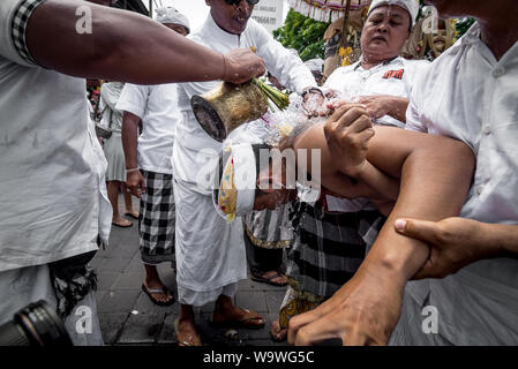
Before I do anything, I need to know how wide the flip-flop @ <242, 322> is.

Looks like 0.09 m.

